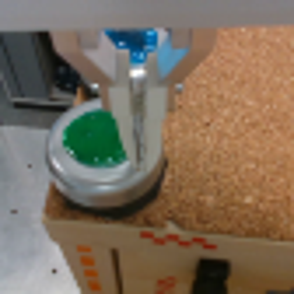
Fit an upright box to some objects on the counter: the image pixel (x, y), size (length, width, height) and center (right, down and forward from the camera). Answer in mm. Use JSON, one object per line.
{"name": "silver round tin", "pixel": [89, 187], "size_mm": [65, 51, 39], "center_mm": [-28, 13, 221]}

